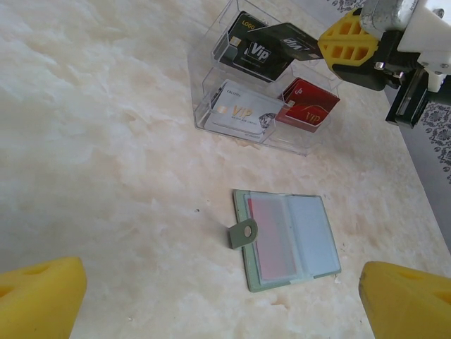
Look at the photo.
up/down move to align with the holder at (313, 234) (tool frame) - down 15.0 cm
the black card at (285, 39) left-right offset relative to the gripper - right 6.3 cm
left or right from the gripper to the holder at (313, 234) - right
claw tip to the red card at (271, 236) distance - 21.9 cm
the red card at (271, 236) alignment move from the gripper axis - right 5.3 cm, down 12.5 cm
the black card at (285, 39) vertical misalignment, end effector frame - up 7.0 cm
